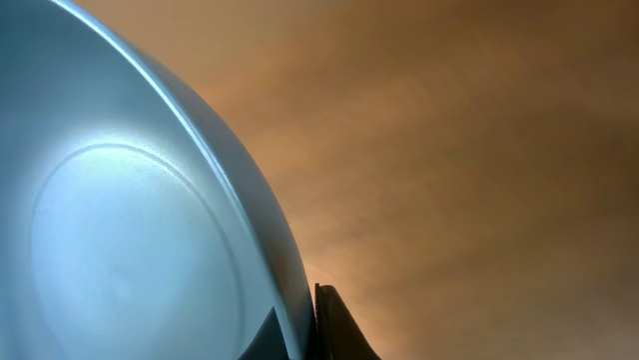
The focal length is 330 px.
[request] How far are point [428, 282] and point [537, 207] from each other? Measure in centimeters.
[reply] 11.3 centimeters
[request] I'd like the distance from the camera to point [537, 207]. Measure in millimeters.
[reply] 275 millimeters
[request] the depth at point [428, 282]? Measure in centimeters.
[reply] 28.4 centimeters
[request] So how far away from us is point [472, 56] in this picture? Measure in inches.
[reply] 13.5 inches
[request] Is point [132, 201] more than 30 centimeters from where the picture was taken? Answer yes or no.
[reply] no
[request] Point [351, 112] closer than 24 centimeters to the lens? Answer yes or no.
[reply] no
